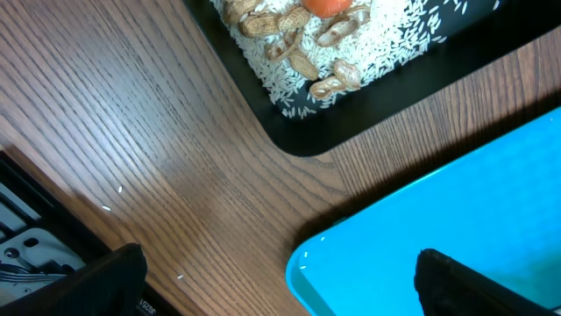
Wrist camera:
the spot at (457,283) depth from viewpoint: 74 mm
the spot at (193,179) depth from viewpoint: 218 mm
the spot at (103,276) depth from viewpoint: 73 mm
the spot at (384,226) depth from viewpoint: 252 mm
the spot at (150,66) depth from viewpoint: 179 mm
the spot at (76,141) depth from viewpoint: 197 mm
